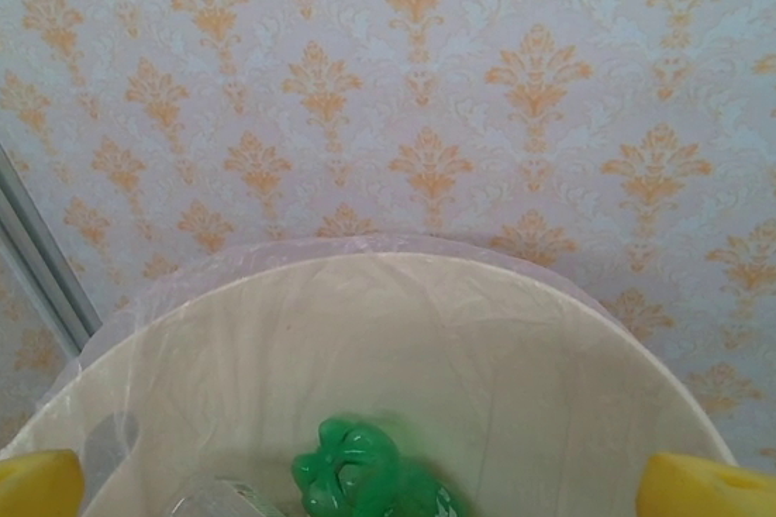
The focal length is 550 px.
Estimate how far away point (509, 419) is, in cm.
30.0
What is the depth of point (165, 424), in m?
0.275
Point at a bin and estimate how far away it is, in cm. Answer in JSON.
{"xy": [510, 382], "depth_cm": 28.7}
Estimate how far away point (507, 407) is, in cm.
29.8
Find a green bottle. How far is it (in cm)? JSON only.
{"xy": [369, 493], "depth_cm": 29.6}
